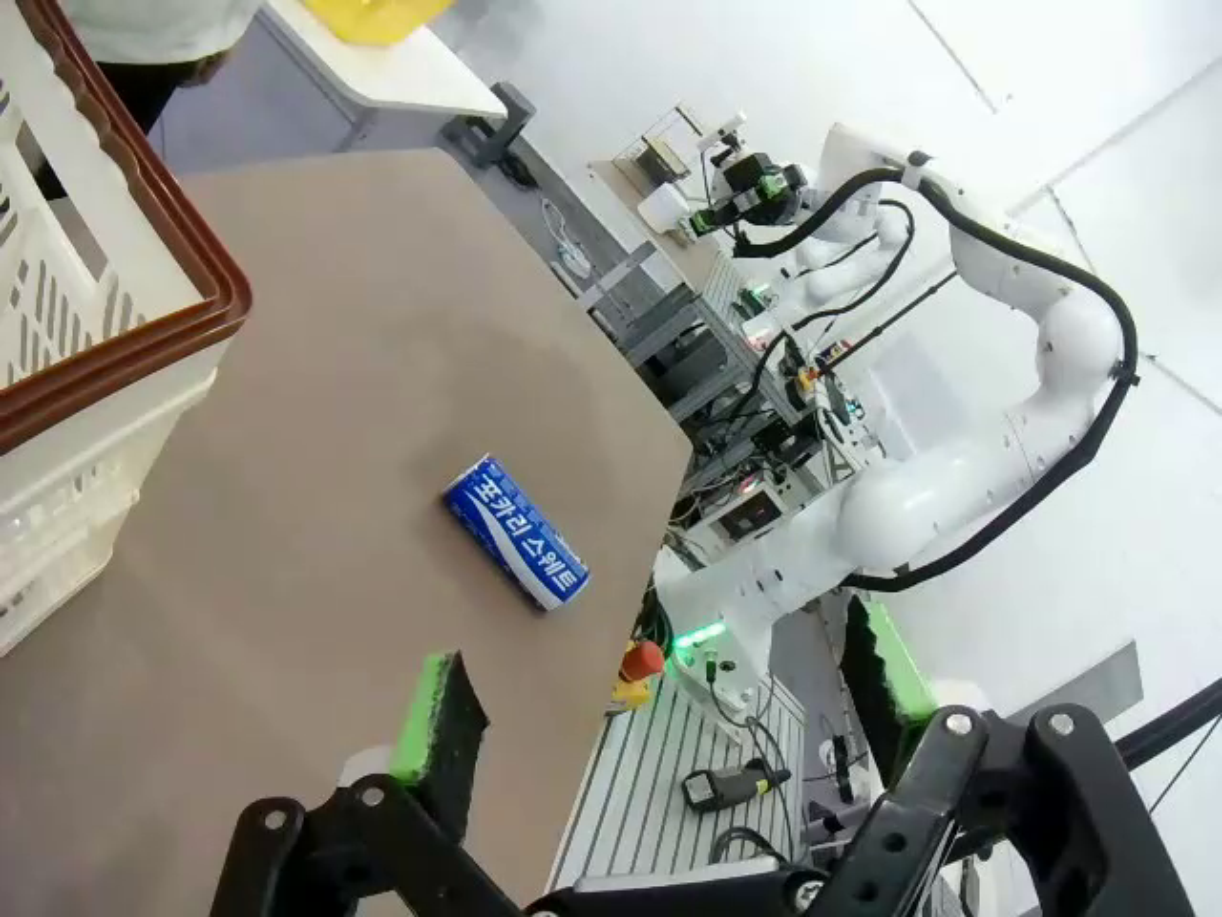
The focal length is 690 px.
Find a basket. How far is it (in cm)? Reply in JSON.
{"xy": [125, 300], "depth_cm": 21.4}
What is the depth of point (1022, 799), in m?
0.086
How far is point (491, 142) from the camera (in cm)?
359.8
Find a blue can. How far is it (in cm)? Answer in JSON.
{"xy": [485, 497], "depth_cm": 52.8}
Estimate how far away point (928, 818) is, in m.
0.077
